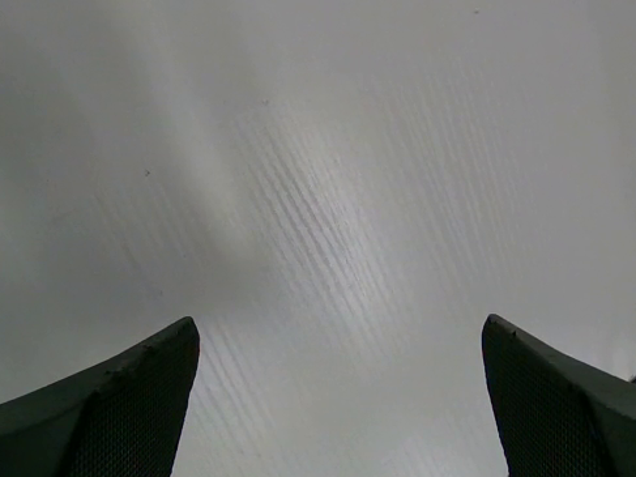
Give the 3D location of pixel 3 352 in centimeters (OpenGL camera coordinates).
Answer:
(-11.4, -4.1, -18.6)

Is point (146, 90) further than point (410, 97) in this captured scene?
No

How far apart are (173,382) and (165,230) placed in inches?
3.41

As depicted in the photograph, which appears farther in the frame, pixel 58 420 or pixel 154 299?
pixel 154 299

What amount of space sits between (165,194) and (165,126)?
26 millimetres

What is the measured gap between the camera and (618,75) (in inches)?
11.23

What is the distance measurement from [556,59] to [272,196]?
171 millimetres

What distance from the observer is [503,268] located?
269mm

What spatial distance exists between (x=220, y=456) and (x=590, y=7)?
29.4 centimetres

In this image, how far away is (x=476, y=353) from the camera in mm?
268

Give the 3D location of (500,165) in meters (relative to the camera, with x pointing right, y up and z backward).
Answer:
(0.093, 0.037, -0.260)

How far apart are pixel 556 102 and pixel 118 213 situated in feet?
0.734

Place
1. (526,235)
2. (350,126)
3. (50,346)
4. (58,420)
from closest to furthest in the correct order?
(58,420), (50,346), (350,126), (526,235)

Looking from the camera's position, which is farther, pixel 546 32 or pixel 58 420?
pixel 546 32

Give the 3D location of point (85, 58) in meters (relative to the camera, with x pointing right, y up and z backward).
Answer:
(-0.082, 0.064, -0.187)

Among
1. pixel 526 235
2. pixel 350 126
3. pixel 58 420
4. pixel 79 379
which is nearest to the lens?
pixel 58 420

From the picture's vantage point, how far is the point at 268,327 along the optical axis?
223 mm

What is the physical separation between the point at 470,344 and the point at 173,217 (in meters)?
0.164

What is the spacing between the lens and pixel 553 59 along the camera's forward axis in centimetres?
26.6

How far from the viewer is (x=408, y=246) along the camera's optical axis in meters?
0.245

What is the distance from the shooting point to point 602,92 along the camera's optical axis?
28.2 centimetres

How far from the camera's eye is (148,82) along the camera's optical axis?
195 millimetres

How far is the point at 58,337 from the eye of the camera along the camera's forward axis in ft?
0.631
